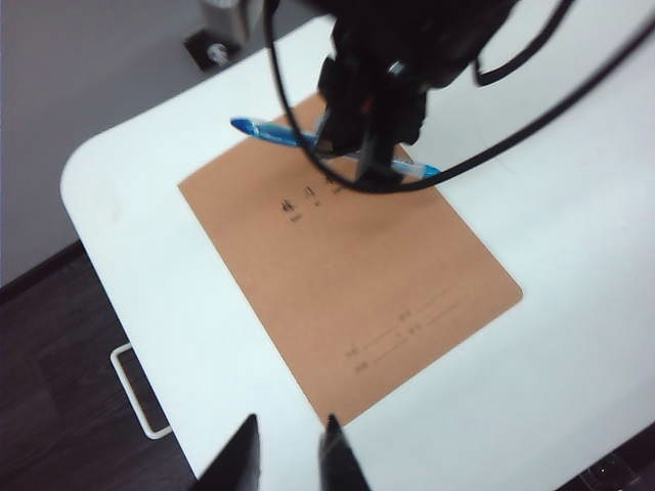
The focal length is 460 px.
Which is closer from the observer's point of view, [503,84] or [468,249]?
[468,249]

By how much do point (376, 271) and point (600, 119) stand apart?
0.733 ft

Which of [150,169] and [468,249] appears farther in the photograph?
[150,169]

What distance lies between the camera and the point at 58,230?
1.109m

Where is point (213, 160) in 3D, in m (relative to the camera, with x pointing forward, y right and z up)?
(0.425, -0.112, 0.079)

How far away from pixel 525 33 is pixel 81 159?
1.408 feet

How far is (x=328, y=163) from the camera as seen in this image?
406 millimetres

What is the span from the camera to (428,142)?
1.322 feet

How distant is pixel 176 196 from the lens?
42.3 cm

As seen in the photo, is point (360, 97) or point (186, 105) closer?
point (360, 97)

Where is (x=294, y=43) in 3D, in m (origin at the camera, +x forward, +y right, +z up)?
(0.452, -0.041, 0.197)

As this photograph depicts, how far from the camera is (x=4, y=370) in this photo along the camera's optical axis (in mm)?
1181

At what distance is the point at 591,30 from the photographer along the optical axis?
0.406 metres

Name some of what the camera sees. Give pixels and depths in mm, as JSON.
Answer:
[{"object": "whole tan-brown kraft-covered notebook", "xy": [348, 271], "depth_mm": 375}]

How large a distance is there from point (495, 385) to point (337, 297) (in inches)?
5.27

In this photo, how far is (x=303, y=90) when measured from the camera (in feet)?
1.428

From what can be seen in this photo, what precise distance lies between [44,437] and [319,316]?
1.097 metres

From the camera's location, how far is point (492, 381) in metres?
0.340
